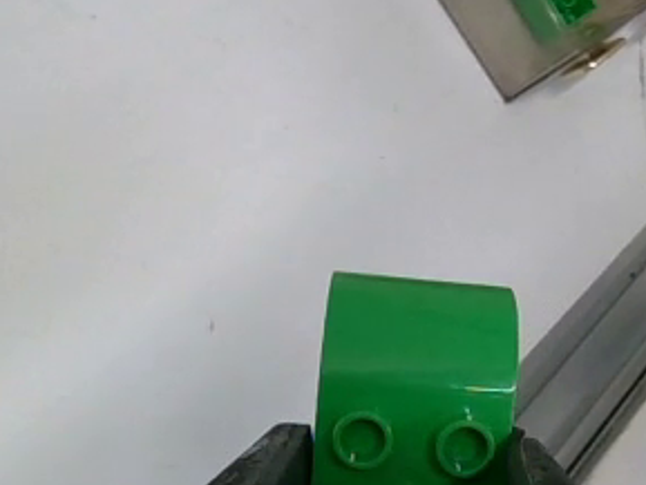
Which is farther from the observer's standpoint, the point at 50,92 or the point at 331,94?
the point at 331,94

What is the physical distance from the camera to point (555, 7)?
0.471 meters

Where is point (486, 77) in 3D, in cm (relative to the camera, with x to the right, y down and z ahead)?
(8.7, -8.7, 47.0)

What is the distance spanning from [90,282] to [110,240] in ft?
0.063

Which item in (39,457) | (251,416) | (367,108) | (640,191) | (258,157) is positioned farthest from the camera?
(640,191)

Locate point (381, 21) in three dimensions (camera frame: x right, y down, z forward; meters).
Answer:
(0.030, -0.108, 0.450)

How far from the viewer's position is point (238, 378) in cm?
36.6

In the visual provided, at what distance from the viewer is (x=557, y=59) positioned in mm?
475

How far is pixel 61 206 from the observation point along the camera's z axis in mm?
358

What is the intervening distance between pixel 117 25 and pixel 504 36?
0.205 meters

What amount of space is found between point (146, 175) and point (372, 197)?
104mm

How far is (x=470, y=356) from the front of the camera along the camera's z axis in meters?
0.138

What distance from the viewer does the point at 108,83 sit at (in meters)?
0.380

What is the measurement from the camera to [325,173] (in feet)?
1.352

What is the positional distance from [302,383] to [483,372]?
9.72 inches

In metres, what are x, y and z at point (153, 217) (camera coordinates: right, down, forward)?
(-0.068, -0.009, 0.372)

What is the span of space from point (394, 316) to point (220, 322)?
23.5 centimetres

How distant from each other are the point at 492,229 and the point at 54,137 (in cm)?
20.8

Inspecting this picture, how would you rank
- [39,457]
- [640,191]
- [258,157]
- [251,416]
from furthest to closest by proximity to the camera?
[640,191] > [258,157] > [251,416] > [39,457]

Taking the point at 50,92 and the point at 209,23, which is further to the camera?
the point at 209,23

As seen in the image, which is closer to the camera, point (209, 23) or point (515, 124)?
point (209, 23)

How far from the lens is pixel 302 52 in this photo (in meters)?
0.425

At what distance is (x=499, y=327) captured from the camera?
0.142m
